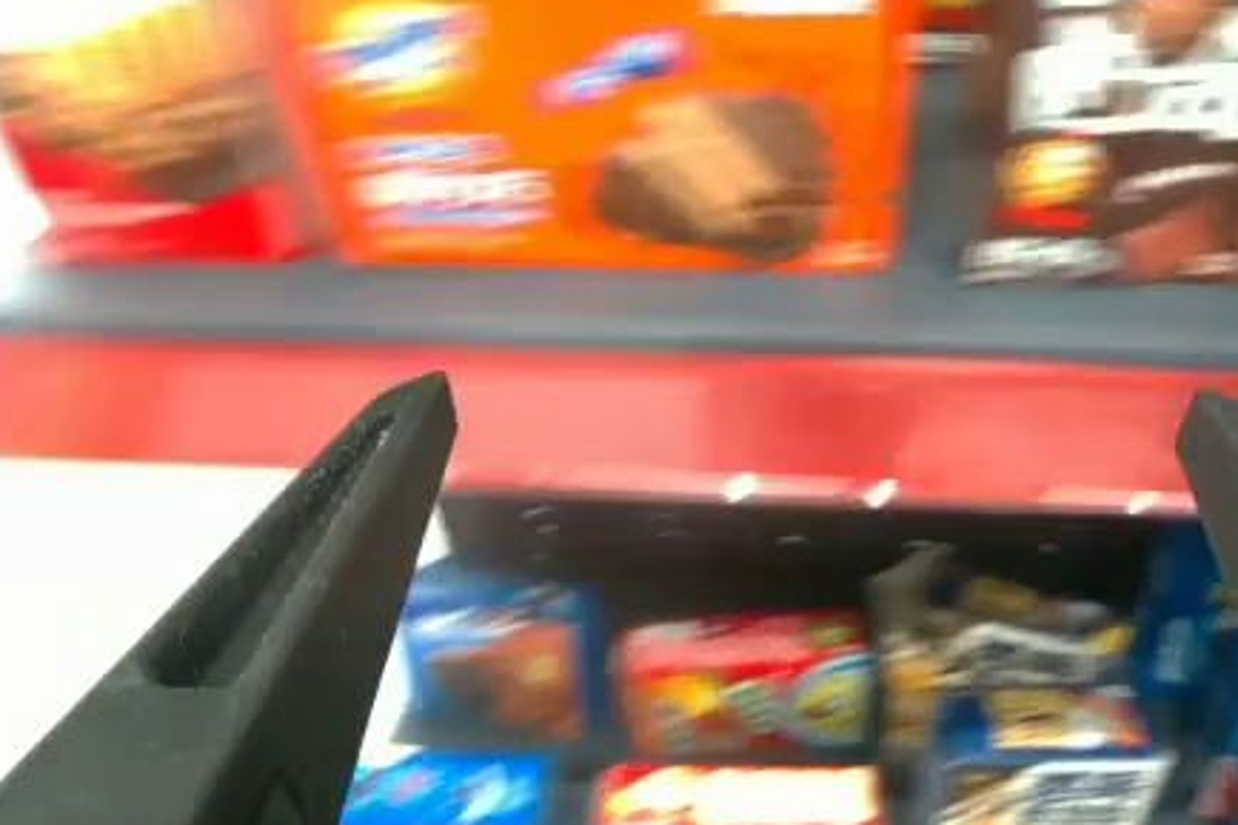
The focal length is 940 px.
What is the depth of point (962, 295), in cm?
29.7
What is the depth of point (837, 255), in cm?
30.3
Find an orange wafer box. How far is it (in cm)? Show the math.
Position in the image: (600, 104)
Endpoints: (295, 107), (905, 107)
Size in the image = 905 - 295 = 610 px
Actual size ≈ 18.0 cm
Depth = focal length · actual size / size in the image = 940 · 18.0 / 610 = 27.7 cm
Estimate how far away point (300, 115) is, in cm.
28.0
